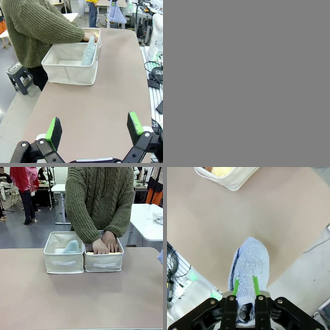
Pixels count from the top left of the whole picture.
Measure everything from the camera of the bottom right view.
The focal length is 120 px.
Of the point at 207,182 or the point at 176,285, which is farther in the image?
the point at 176,285

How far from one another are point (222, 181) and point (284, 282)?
135.5cm

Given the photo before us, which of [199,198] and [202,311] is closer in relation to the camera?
[202,311]

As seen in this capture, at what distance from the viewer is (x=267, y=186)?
0.378 metres

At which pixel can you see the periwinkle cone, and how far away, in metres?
(248, 258), 0.168 metres

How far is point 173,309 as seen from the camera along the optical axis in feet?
1.328

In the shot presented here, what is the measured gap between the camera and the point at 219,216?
413 millimetres

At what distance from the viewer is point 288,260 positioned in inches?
16.74

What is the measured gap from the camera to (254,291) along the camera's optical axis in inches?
4.46

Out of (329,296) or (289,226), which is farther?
(329,296)

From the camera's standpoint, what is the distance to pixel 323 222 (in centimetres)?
38.6

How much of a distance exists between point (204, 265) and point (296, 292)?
1334mm

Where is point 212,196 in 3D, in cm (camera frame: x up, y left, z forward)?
(18.6, 12.6, 39.9)

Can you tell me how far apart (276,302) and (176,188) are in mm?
529

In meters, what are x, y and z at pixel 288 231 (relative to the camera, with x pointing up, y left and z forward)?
(0.059, -0.138, 0.404)

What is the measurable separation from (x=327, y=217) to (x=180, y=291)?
844 mm

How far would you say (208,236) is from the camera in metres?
0.431

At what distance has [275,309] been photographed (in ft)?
0.310
